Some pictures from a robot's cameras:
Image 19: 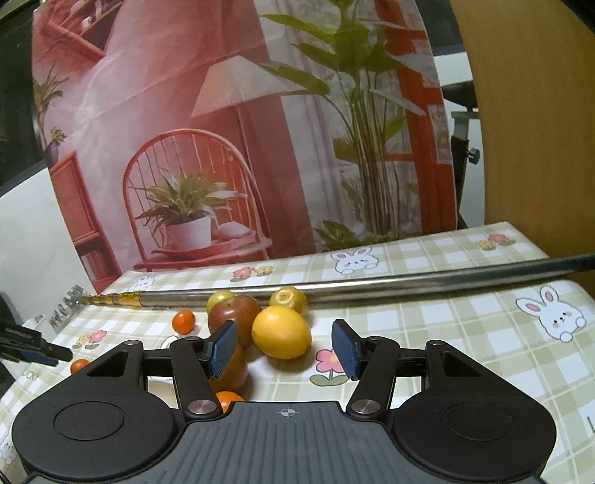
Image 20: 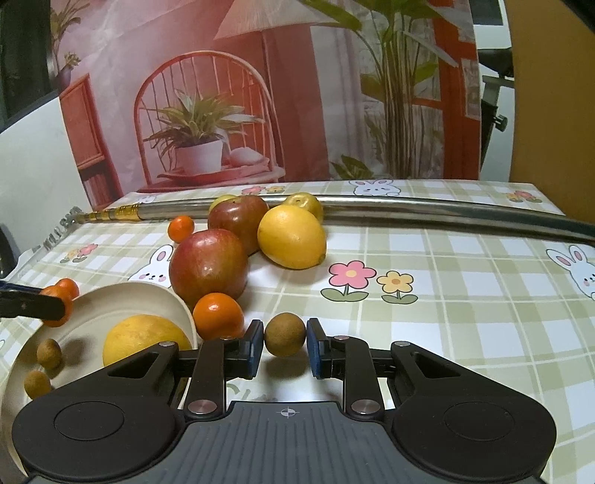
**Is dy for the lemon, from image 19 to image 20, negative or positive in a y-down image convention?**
negative

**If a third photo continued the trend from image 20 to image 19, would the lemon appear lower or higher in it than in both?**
lower

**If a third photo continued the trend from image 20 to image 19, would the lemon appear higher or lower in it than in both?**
lower

